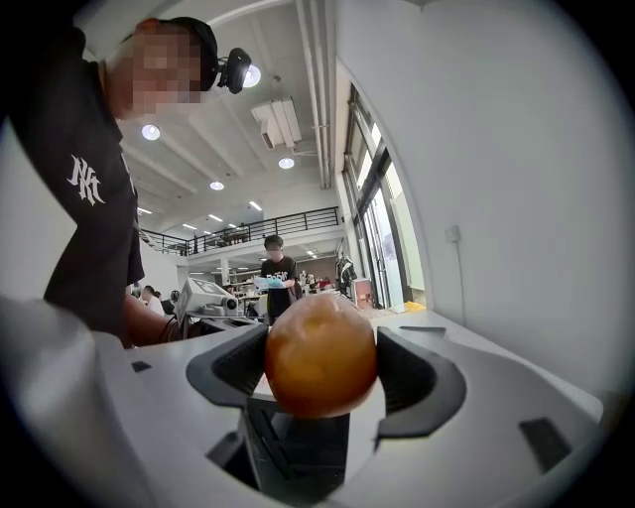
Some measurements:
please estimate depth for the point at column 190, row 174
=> Roughly 4120 mm.
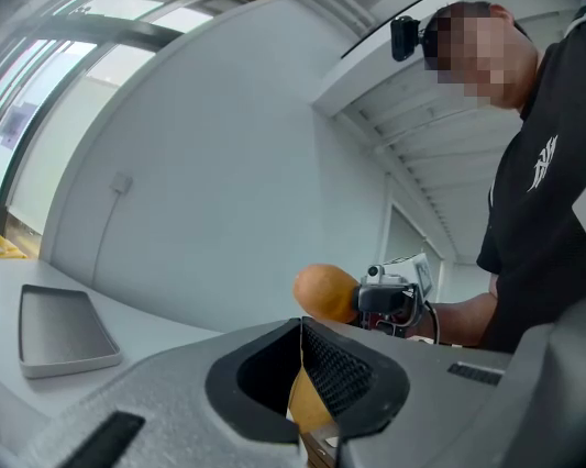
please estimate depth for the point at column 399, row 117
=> Roughly 1242 mm.
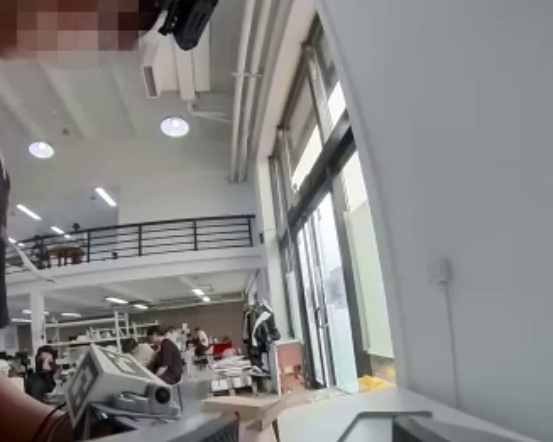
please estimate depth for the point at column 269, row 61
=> Roughly 3664 mm.
